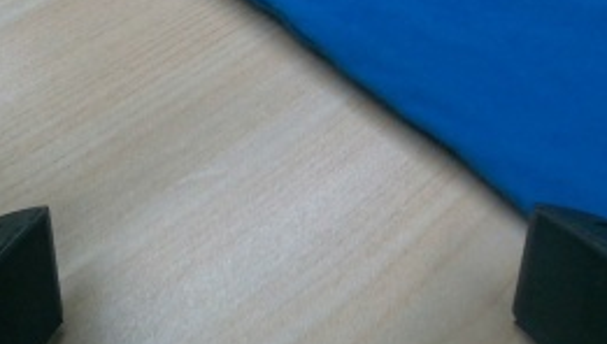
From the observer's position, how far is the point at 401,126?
0.414 feet

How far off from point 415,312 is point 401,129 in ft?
0.148

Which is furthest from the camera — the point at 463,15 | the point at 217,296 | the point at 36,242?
the point at 463,15

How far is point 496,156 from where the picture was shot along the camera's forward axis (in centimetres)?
12.3

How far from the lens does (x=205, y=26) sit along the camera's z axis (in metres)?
0.138

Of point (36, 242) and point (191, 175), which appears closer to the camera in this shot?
point (36, 242)

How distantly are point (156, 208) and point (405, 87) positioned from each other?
0.068 m

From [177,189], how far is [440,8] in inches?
3.56

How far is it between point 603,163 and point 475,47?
4.2 cm

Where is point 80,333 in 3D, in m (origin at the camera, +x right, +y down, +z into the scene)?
(-0.043, 0.031, 0.091)

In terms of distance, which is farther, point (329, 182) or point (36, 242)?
point (329, 182)

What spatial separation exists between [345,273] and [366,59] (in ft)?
0.192

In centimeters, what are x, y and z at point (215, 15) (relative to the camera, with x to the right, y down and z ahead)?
(-2.5, -4.4, 14.1)

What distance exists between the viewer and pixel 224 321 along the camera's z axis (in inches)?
3.78

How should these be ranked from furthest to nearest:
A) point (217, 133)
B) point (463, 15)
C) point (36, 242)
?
point (463, 15) > point (217, 133) > point (36, 242)

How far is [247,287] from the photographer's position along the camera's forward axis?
0.329 ft

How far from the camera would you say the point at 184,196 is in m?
0.110

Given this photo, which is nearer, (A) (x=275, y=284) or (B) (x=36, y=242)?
(B) (x=36, y=242)

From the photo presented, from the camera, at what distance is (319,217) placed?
11.0cm

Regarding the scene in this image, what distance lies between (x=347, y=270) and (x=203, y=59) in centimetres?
6.7

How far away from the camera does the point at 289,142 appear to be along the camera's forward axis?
0.120 meters

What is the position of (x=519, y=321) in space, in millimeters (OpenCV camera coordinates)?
(42, 29, 102)

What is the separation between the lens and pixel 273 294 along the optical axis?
0.329 ft
